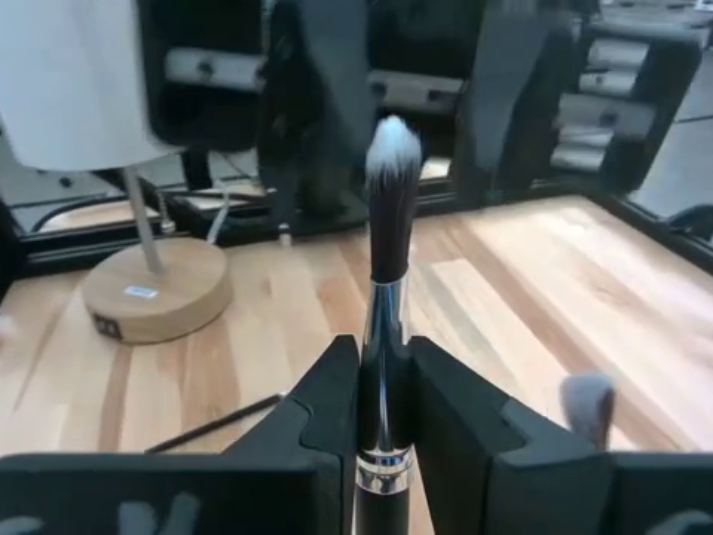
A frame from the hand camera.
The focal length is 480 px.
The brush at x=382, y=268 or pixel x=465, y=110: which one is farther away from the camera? pixel x=465, y=110
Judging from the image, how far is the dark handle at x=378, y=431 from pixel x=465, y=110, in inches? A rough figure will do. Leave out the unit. 4
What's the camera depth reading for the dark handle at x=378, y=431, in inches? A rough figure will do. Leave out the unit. 4
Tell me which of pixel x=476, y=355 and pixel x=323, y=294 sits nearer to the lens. pixel x=476, y=355
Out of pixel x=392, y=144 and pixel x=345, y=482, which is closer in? pixel x=345, y=482
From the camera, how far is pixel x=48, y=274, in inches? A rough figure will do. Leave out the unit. 21
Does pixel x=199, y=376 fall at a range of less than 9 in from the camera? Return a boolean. False
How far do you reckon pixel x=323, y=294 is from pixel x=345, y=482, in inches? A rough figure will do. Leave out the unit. 17
